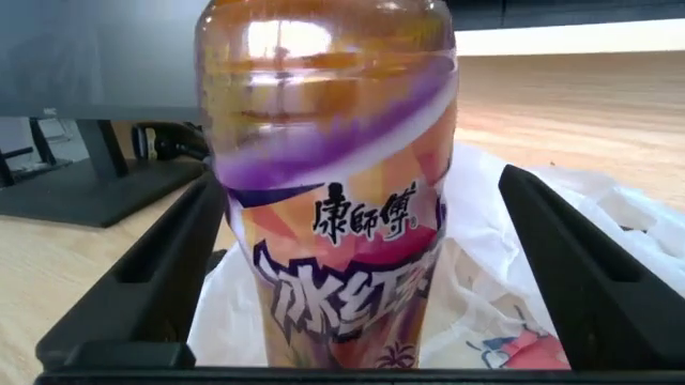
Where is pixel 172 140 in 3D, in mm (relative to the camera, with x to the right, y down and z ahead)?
(-272, -84, 567)

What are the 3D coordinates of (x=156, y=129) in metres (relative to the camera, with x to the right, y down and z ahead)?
(-0.298, -0.101, 0.567)

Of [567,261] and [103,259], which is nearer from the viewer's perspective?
[567,261]

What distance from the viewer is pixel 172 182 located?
484 millimetres

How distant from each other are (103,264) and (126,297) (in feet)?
1.05

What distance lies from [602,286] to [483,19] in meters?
0.33

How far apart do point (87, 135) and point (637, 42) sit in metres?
0.63

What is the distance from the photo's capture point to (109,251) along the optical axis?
350 mm

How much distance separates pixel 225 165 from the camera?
0.256 feet

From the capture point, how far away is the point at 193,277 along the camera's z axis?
0.306 ft

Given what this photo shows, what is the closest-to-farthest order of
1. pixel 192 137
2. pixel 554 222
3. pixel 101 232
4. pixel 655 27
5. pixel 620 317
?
pixel 620 317 < pixel 554 222 < pixel 655 27 < pixel 101 232 < pixel 192 137

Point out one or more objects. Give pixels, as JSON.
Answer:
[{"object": "bag", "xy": [470, 279]}, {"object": "bottle", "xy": [333, 214]}]

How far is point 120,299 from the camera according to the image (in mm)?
71

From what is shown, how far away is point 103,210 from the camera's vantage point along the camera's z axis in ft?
1.36

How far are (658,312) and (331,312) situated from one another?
0.221ft

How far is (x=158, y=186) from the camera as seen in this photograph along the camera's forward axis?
0.47 m

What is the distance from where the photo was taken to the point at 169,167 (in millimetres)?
535

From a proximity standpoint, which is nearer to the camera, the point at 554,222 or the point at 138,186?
the point at 554,222
